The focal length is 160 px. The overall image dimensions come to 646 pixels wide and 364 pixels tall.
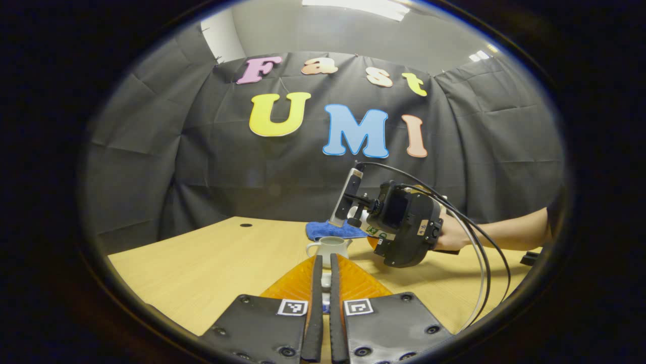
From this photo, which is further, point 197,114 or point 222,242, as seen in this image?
point 197,114

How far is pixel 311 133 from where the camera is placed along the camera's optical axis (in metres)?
0.806

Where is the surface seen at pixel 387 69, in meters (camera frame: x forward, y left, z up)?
(0.830, -0.443, 0.956)

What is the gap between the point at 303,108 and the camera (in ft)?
2.624

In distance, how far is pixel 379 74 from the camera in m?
0.826

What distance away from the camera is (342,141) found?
821mm

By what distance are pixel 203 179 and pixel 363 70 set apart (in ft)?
4.125

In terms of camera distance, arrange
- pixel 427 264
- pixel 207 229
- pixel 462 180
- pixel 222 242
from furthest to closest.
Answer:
1. pixel 462 180
2. pixel 207 229
3. pixel 222 242
4. pixel 427 264

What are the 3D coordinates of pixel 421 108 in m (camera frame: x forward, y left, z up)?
(0.849, -0.645, 0.590)

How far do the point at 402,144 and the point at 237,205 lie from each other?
1.009m

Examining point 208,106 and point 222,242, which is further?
point 208,106

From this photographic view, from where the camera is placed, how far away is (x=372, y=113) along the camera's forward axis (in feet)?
2.708

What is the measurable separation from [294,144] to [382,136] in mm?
479

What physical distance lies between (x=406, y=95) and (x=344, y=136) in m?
0.592

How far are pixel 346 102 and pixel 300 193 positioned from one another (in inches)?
24.97

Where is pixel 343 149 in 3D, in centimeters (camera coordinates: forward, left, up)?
(82.1, -8.7, 20.9)

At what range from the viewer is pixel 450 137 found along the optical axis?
853 mm

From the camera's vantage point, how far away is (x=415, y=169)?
2.826 ft

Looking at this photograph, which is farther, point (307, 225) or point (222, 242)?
point (307, 225)

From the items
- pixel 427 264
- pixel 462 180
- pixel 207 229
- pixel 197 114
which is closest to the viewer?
pixel 427 264

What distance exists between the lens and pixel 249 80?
76.5 centimetres

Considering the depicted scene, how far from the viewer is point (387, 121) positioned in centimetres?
83.9

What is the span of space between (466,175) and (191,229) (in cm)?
186.8
